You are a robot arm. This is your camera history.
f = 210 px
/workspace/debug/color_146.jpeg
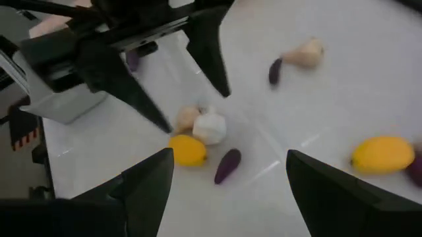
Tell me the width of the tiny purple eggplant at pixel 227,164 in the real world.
2.4 cm
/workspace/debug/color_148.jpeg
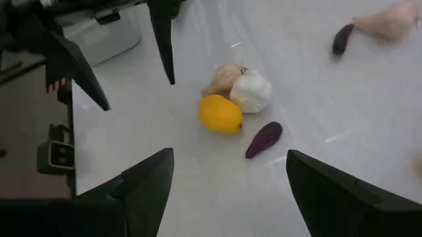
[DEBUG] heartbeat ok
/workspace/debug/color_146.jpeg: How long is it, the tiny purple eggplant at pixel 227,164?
6.0 cm
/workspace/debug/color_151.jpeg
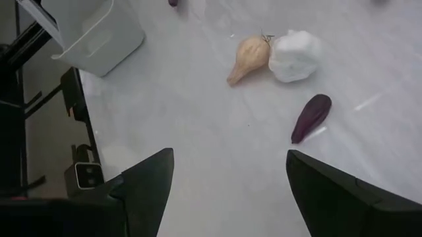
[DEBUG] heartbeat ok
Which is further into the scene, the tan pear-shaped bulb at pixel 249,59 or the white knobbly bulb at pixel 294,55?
the tan pear-shaped bulb
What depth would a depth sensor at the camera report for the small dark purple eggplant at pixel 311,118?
22.4 cm
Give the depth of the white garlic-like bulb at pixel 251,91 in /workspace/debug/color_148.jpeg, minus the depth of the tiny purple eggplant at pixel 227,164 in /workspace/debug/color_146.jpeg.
-4.9 cm
